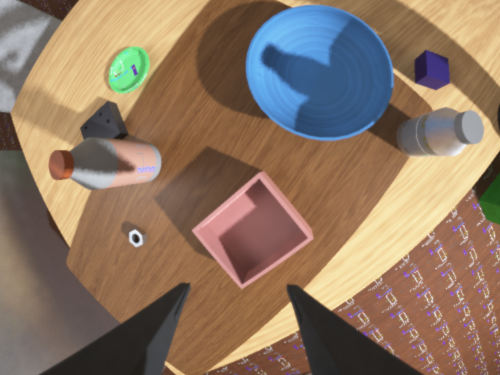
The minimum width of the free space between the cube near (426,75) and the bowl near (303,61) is 5.7 centimetres.
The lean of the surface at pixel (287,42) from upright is 56 degrees.
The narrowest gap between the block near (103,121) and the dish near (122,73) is 1.7 centimetres.
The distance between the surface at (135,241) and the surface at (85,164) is 18.3 centimetres.
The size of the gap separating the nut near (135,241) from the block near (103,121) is 13.9 centimetres.
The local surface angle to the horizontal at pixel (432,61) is 0 degrees.
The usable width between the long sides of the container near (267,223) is 8.9 centimetres.
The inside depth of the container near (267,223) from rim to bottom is 3.9 centimetres.
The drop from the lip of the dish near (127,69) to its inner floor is 1.0 centimetres.
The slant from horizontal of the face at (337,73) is 0 degrees.
